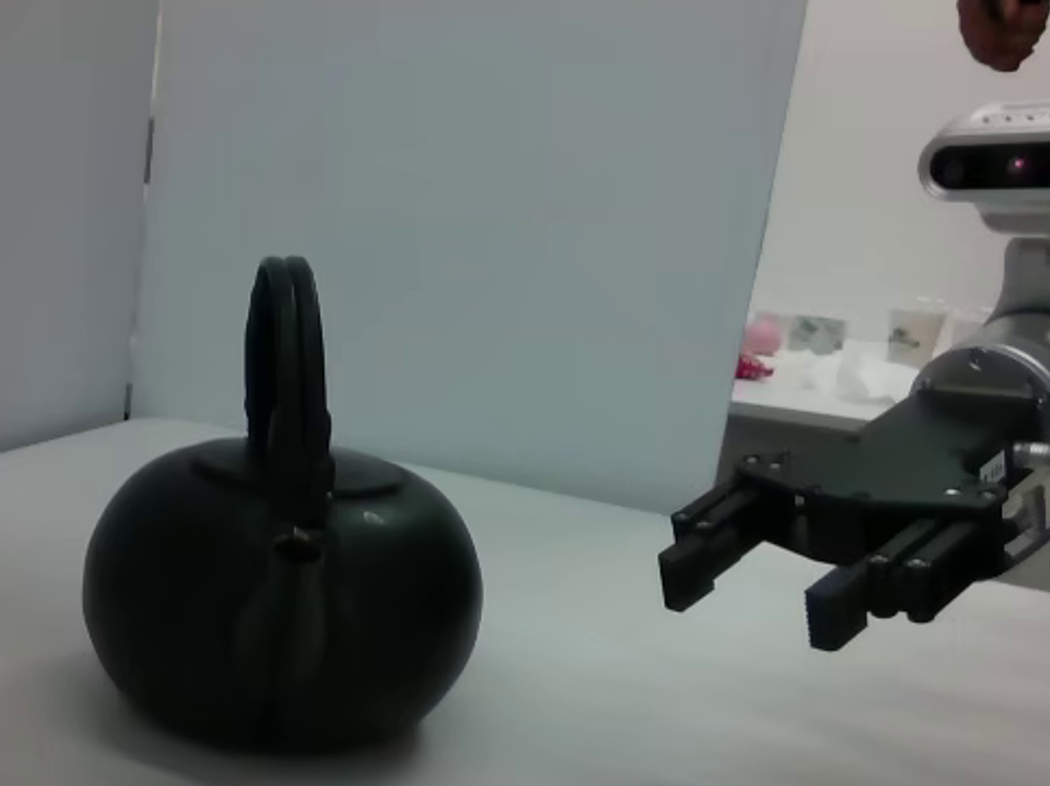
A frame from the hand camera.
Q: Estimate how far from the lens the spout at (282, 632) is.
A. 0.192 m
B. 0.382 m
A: B. 0.382 m
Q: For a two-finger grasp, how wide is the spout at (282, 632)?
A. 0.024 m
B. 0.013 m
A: A. 0.024 m
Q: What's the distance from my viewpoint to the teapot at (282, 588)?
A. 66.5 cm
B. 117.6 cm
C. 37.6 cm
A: C. 37.6 cm
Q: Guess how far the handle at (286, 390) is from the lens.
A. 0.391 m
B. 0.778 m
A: A. 0.391 m
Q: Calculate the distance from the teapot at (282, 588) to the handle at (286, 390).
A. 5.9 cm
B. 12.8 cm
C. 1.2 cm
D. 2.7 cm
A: A. 5.9 cm
